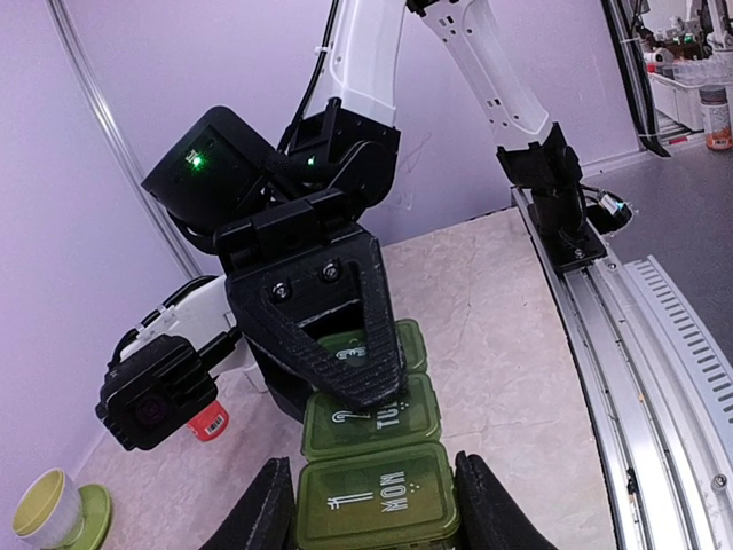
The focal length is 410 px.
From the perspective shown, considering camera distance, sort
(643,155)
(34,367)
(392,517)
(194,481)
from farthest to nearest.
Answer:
(643,155)
(34,367)
(194,481)
(392,517)

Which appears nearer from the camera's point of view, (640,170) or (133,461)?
(133,461)

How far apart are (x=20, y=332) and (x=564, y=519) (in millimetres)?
751

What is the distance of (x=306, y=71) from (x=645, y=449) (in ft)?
2.38

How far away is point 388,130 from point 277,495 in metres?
0.25

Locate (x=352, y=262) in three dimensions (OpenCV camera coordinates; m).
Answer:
(-0.006, -0.005, 0.160)

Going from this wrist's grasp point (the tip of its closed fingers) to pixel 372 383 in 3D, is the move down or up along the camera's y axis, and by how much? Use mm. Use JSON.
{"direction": "up", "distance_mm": 19}

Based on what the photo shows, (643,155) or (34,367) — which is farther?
(643,155)

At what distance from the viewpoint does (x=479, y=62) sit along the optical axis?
370mm

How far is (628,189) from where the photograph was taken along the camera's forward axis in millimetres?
522

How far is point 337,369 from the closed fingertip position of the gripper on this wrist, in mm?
37

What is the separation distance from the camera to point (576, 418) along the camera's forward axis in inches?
10.96

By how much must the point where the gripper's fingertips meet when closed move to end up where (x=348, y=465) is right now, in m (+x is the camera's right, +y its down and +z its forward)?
(-0.006, -0.001, 0.004)

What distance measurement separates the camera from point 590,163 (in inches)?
25.61

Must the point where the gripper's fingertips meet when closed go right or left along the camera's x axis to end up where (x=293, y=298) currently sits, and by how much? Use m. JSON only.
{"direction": "left", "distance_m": 0.030}

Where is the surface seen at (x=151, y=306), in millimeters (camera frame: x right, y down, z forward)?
(-463, 66, 781)

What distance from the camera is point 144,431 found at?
0.15m

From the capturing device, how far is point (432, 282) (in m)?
0.55

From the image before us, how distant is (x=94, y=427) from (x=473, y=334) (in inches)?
25.40

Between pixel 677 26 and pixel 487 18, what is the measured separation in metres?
0.94

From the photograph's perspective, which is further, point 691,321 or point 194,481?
point 194,481

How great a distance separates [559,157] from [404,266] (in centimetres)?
29.2

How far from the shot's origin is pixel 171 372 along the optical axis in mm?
153

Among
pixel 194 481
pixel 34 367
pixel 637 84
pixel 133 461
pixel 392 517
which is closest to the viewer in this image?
pixel 392 517

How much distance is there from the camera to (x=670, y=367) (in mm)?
264

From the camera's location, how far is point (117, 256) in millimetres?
727

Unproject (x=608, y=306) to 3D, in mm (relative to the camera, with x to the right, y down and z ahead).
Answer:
(243, 31, 359)
